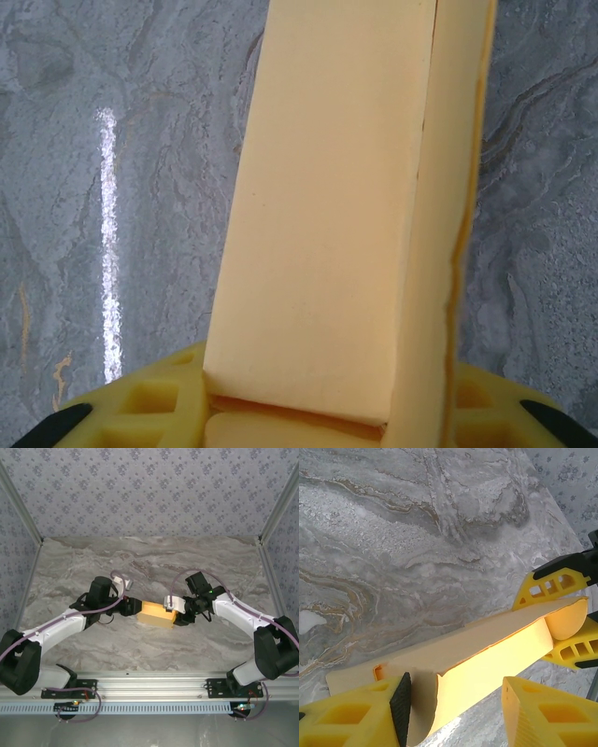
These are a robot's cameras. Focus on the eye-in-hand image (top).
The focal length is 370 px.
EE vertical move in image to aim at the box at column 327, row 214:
Up.
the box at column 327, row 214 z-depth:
0.074 meters.
